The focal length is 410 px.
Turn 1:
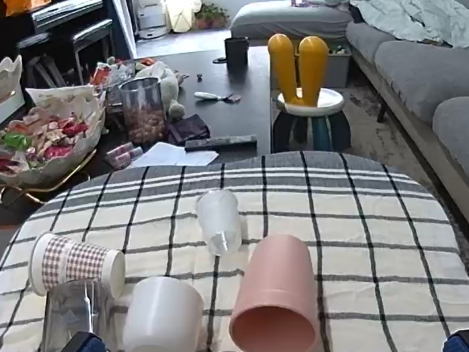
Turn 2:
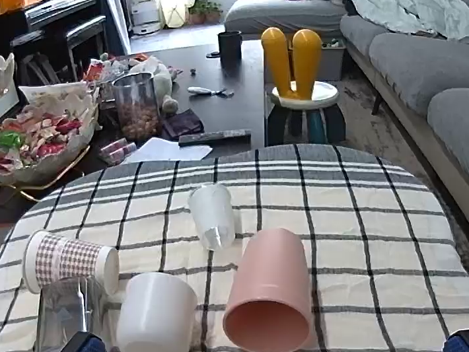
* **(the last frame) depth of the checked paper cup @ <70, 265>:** 37.4 cm.
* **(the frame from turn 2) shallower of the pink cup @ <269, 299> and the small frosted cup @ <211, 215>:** The pink cup.
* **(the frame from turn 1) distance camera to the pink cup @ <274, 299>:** 31.5 cm.
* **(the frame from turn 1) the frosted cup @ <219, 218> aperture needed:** 4.7 cm.
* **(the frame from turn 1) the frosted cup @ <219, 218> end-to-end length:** 8.0 cm.
